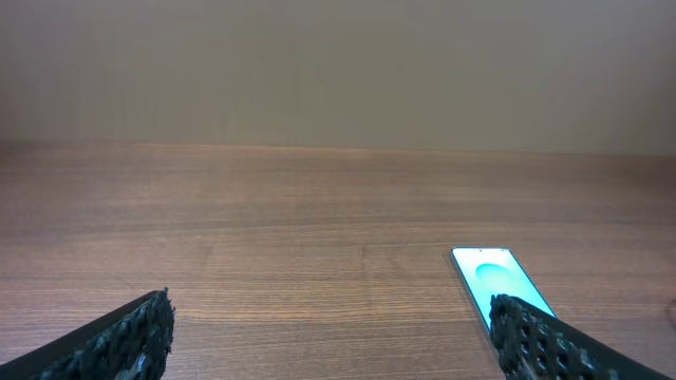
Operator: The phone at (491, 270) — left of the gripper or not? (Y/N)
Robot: N.
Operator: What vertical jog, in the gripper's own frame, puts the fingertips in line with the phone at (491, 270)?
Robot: Down by 16.0 centimeters.
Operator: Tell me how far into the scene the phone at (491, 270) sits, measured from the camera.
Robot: 35.7 centimeters.
